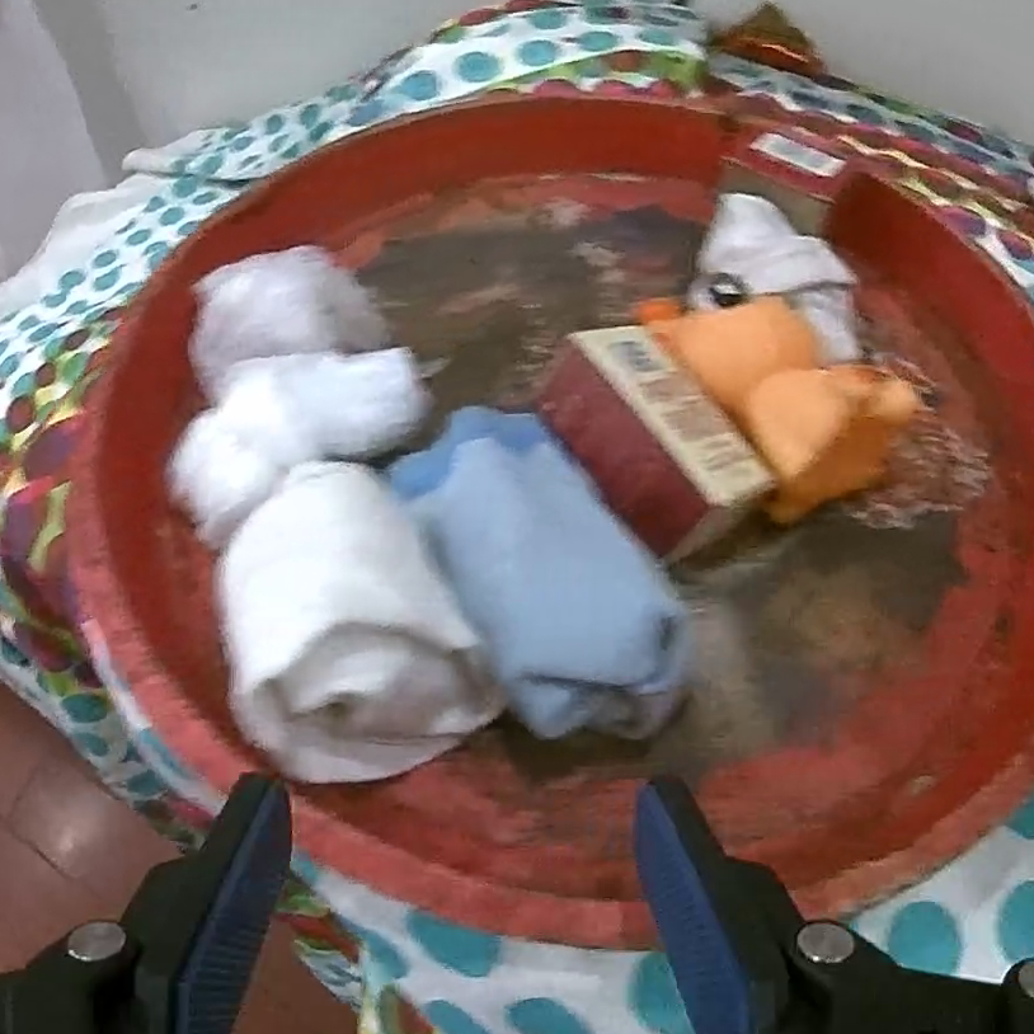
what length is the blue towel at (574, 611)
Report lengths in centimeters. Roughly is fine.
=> 10 centimeters
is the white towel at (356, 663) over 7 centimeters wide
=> no
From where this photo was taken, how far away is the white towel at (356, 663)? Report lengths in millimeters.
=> 152 millimeters
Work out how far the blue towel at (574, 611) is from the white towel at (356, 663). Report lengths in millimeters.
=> 45 millimeters
